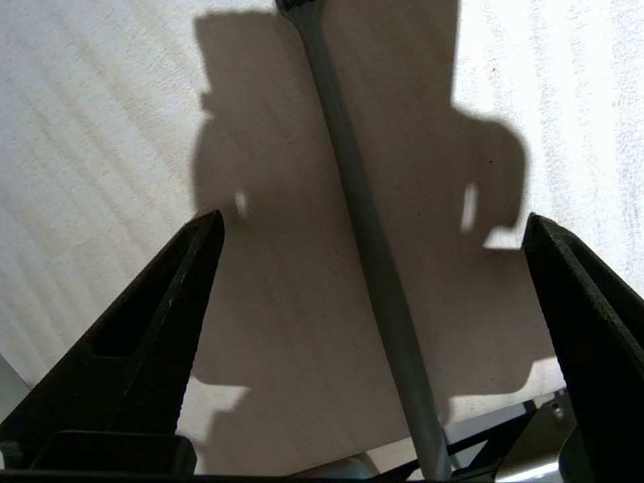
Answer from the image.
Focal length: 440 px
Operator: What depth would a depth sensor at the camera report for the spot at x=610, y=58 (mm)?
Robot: about 107 mm
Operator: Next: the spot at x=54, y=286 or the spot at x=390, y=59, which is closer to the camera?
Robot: the spot at x=390, y=59
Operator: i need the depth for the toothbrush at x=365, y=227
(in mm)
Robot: about 122 mm
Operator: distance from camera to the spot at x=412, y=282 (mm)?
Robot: about 112 mm
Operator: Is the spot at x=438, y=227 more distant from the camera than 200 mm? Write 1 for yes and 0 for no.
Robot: 0
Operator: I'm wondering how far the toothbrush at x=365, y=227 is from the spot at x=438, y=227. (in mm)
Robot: about 21 mm
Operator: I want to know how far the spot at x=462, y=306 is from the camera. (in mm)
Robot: about 104 mm
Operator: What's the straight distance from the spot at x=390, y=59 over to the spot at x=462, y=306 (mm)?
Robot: about 64 mm
